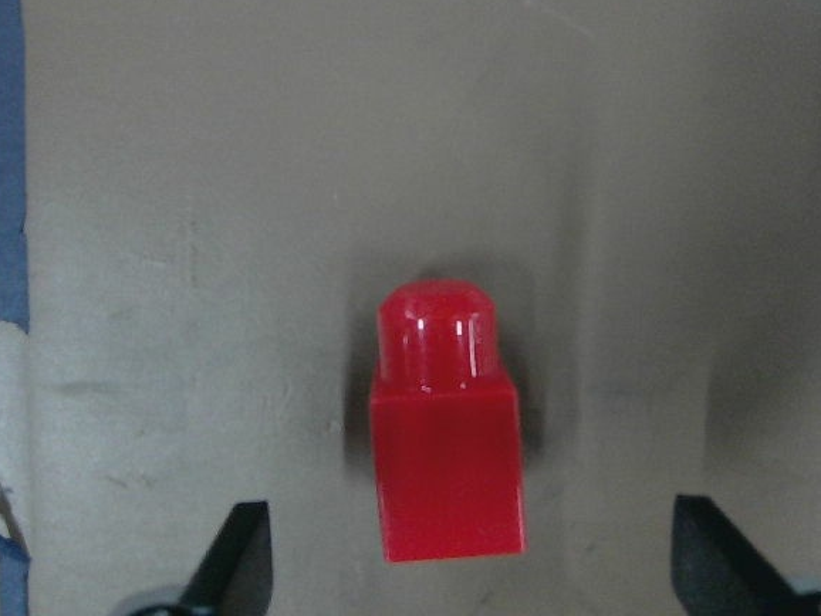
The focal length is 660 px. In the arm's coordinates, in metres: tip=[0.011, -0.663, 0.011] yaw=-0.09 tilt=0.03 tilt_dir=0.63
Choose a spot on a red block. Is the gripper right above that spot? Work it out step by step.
Red block: at (446, 423)
Where the gripper would land: (467, 513)
Error right in the picture ≈ -0.006 m
Error up in the picture ≈ 0.029 m
Picture right, in the arm's axes = (cos(yaw), sin(yaw)) = (cos(-0.09), sin(-0.09)) = (0.996, -0.090)
Picture up, in the arm's axes = (-sin(yaw), cos(yaw)) = (0.090, 0.996)
Move = error right × picture right + error up × picture up = -0.006 × (0.996, -0.090) + 0.029 × (0.090, 0.996) = (-0.003, 0.029) m
New position = tip + move = (0.011, -0.663) + (-0.003, 0.029) = (0.008, -0.634) m
Distance to move = √((-0.003)² + 0.029²) = 0.029 m
Lined up (within 0.02 m)? 0.029 ≥ 0.02, so no
